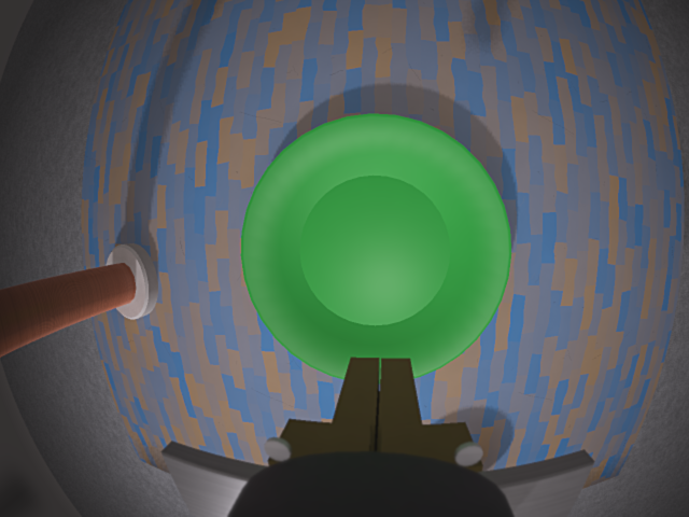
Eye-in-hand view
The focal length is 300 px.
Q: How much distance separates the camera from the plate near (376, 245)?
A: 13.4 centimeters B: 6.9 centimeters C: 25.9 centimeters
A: C
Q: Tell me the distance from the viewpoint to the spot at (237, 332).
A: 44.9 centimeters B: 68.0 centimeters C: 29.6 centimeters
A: C
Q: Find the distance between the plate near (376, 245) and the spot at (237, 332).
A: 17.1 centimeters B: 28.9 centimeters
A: A
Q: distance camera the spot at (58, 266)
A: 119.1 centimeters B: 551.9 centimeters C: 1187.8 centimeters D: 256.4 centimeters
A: A
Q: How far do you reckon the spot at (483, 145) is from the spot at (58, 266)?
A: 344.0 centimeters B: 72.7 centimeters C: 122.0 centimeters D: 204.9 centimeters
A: D
